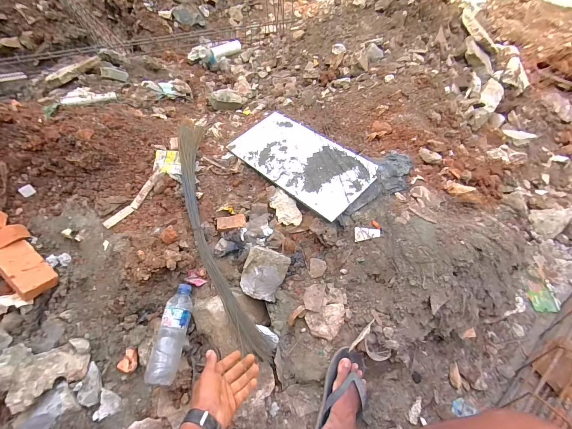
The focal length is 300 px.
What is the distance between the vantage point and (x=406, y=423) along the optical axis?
0.791 meters

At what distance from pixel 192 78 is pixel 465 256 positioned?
1.633 meters

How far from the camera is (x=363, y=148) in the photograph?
3.383ft

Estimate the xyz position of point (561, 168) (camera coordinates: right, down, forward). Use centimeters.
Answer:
(156.9, -26.2, 170.3)

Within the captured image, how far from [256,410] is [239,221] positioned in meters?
0.496

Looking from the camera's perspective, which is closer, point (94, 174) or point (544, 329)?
point (94, 174)

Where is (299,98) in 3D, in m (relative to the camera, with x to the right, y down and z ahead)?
(0.062, -0.533, 1.376)

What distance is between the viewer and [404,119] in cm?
113.0

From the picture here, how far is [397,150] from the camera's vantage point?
100.9 cm

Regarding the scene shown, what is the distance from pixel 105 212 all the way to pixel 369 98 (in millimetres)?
1054

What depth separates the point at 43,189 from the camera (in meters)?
0.923

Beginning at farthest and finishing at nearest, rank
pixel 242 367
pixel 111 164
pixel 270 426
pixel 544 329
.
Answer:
1. pixel 544 329
2. pixel 111 164
3. pixel 270 426
4. pixel 242 367

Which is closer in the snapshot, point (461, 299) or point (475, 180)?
point (461, 299)

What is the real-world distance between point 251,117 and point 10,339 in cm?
109.0

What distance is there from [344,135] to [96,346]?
985 millimetres

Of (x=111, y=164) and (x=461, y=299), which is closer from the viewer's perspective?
(x=461, y=299)

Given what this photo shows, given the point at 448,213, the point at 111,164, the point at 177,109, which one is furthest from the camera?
the point at 177,109

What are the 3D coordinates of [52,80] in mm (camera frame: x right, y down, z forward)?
(-1099, -630, 1408)

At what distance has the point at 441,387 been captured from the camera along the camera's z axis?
0.866m

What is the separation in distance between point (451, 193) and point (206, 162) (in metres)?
0.805

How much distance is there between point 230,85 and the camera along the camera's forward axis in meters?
1.647

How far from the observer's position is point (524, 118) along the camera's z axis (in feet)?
5.797

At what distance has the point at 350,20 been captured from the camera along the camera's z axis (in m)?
1.680
